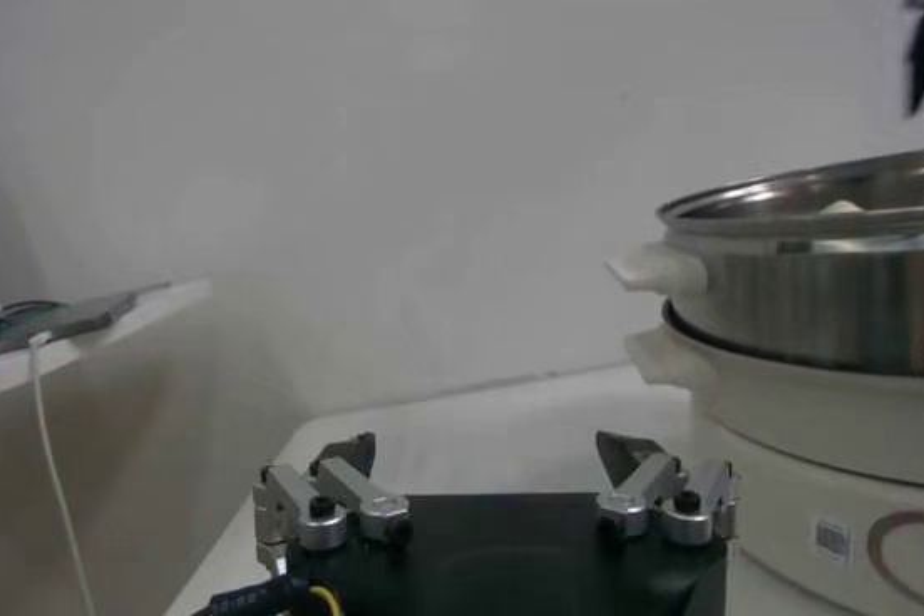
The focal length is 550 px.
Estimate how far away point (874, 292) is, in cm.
23.2
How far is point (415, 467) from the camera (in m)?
0.549
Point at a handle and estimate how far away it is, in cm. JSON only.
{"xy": [660, 270], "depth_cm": 32.2}
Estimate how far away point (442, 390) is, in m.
0.732
